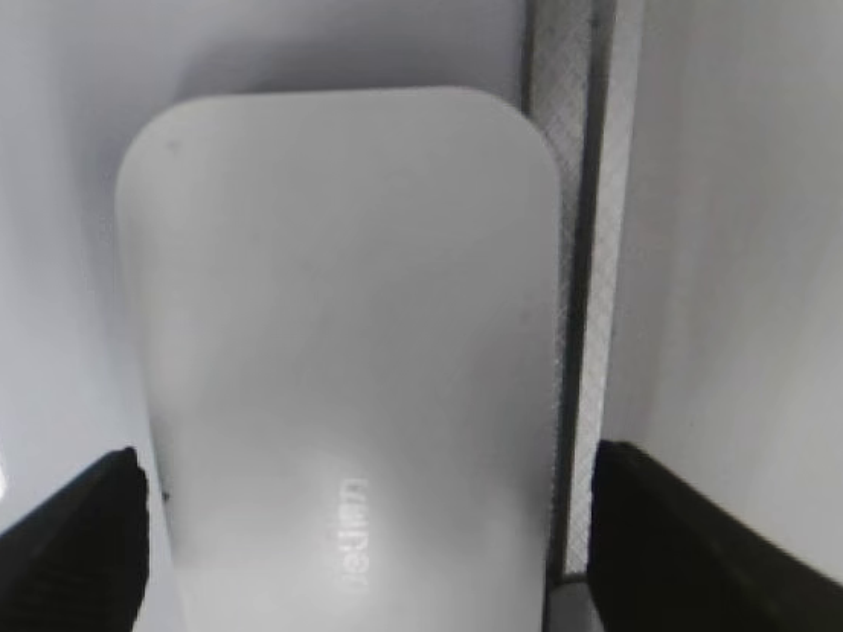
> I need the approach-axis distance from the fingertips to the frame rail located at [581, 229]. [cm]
2.6 centimeters
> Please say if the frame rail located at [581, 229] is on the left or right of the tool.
right
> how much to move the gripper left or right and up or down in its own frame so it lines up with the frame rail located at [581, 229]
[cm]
right by 3.8 centimeters, up by 3.6 centimeters
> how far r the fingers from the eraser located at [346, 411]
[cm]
1.6 centimeters
